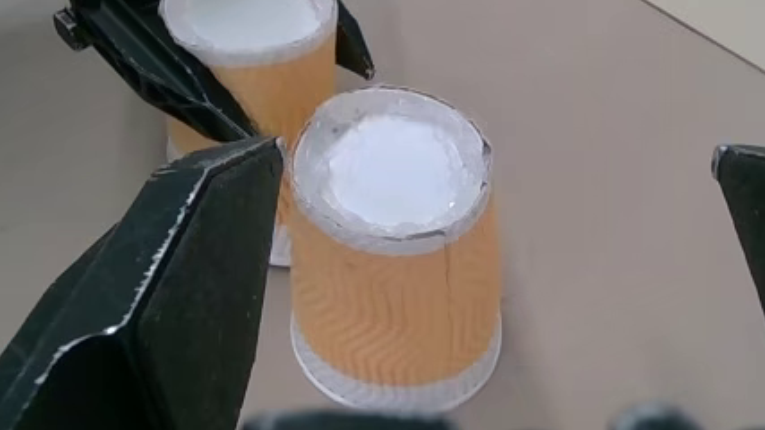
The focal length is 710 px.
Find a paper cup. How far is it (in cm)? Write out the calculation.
Pixel: (396, 283)
Edge pixels: (293, 252), (499, 247)
Apparent size = √((499 - 293)² + (252 - 247)²) = 206 px
True size ≈ 6.0 cm
Distance from the camera = focal length · true size / apparent size = 710 · 6.0 / 206 = 20.7 cm
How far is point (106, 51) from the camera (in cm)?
22.9
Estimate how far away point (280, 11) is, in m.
0.23
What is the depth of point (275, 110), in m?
0.23
